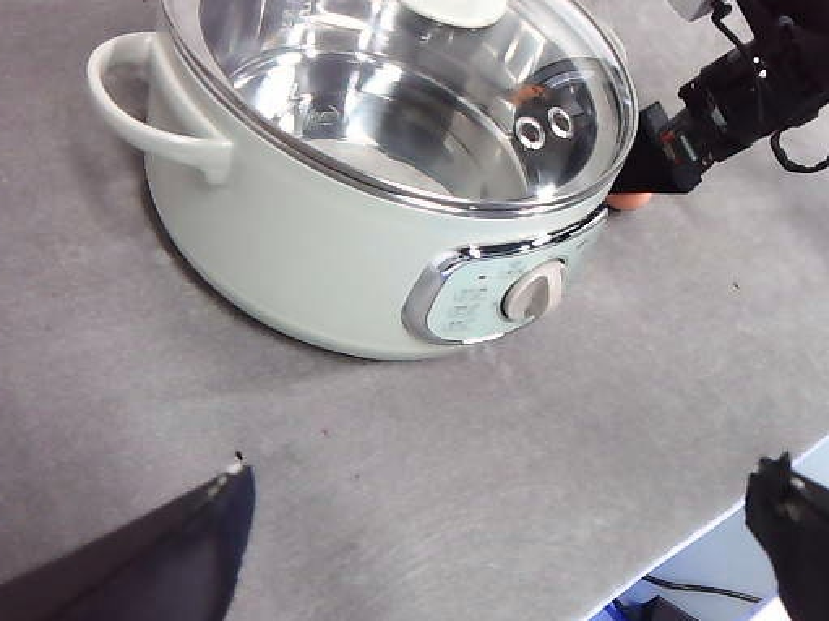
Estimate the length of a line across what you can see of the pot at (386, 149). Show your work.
Real size ≈ 22.9 cm
Opposite edges: (145, 153), (625, 153)
Apparent size = 625 − 145 = 480 px
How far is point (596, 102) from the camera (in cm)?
42.6
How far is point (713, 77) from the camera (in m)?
0.480
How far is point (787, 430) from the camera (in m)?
0.509
